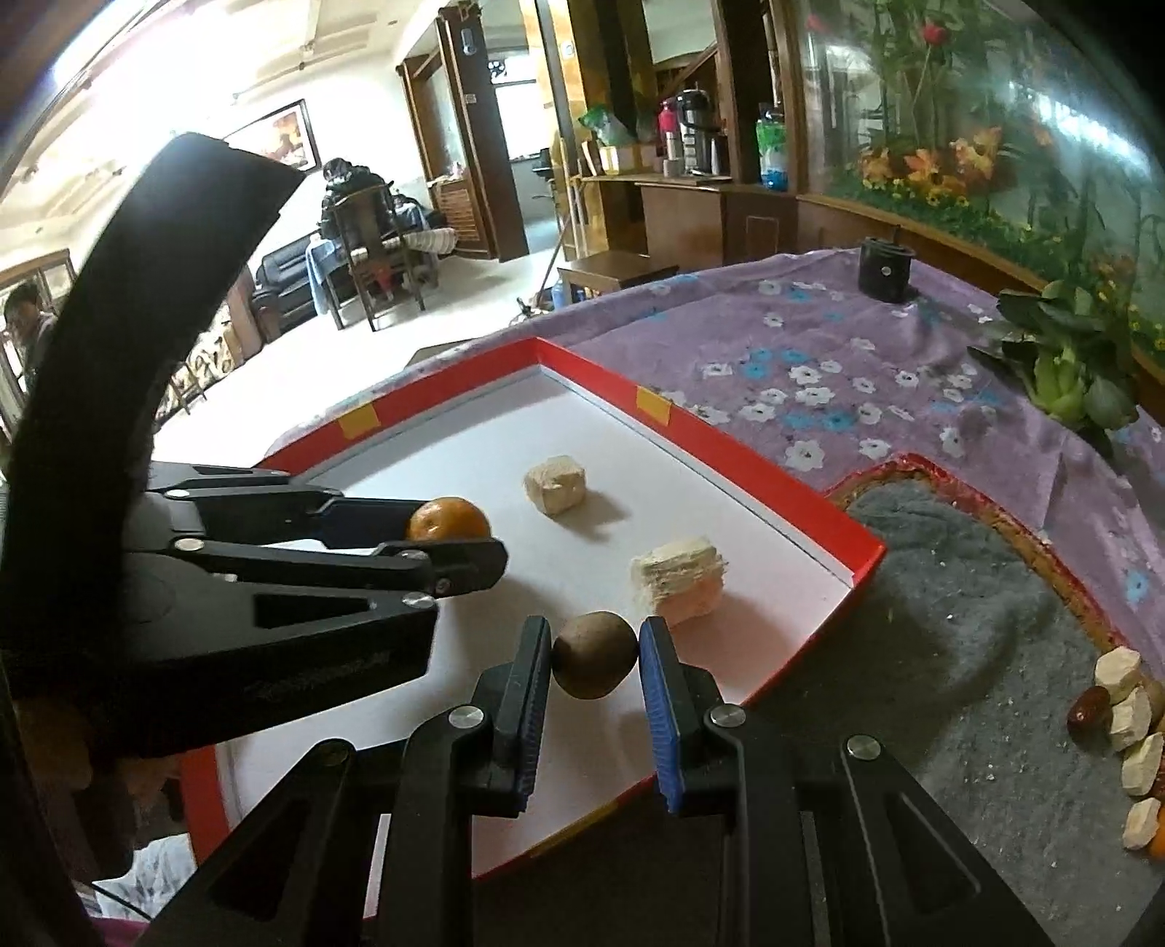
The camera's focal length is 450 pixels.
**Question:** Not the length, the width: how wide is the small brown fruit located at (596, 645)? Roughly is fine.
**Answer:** My estimate is 1 in.

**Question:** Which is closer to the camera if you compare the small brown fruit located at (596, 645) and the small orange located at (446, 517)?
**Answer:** The small brown fruit is closest.

